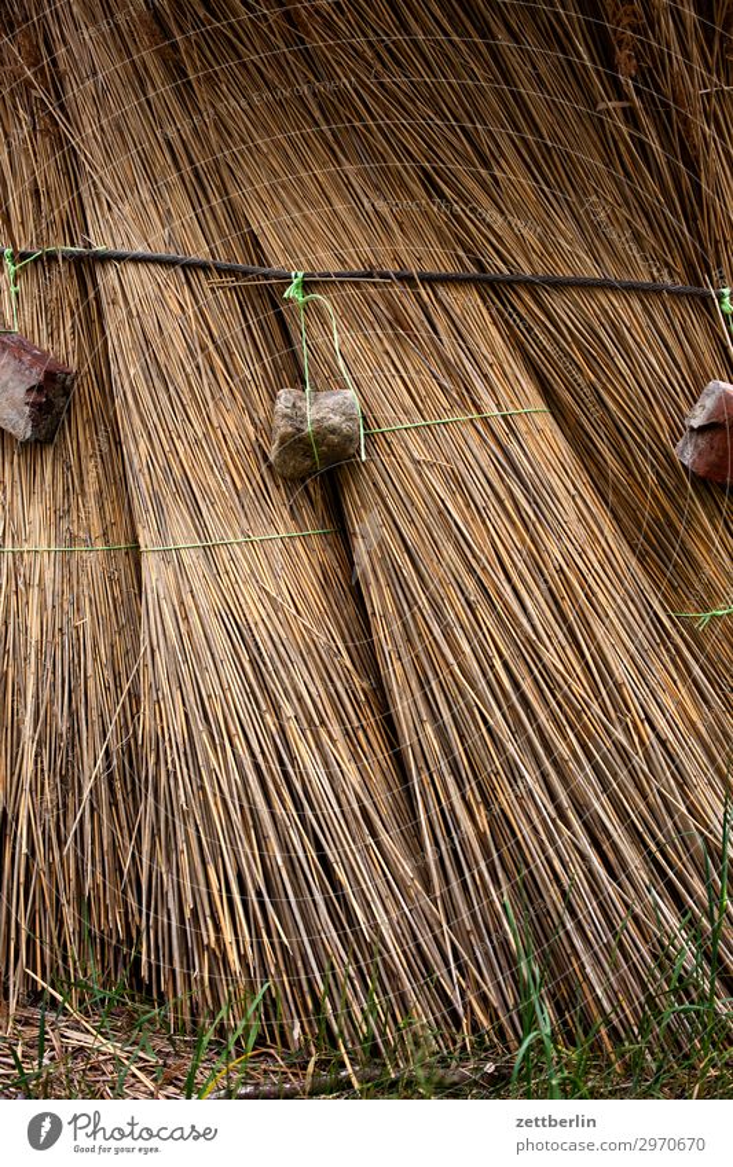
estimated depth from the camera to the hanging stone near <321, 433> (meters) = 1.92
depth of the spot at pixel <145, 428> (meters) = 1.99
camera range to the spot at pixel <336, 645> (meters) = 1.93
